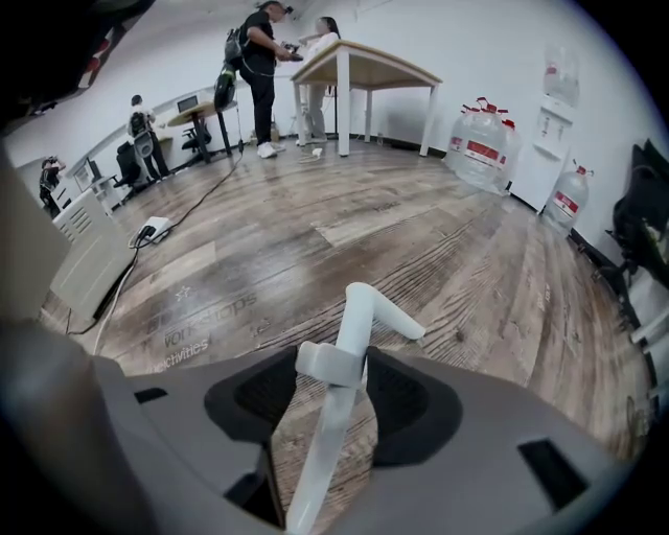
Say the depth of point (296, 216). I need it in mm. About 377mm.
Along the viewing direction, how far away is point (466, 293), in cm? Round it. About 22cm.
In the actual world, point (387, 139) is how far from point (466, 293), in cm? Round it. About 236cm.
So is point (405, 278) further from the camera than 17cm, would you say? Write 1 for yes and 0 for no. 1
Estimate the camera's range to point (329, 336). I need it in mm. About 184mm.
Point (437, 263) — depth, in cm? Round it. About 26cm.
